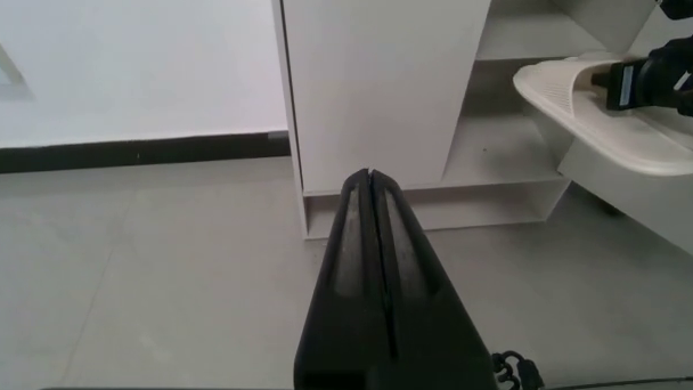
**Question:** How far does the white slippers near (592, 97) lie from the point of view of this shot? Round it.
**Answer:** 37 centimetres.

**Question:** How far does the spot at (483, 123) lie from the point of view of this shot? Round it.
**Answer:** 68 centimetres.

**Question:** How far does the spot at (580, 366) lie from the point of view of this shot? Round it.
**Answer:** 54 centimetres.

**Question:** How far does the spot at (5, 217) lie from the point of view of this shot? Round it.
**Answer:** 69 centimetres.

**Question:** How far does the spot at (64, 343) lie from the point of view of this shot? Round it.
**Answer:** 54 centimetres.

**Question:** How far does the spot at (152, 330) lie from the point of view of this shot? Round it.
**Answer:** 56 centimetres.

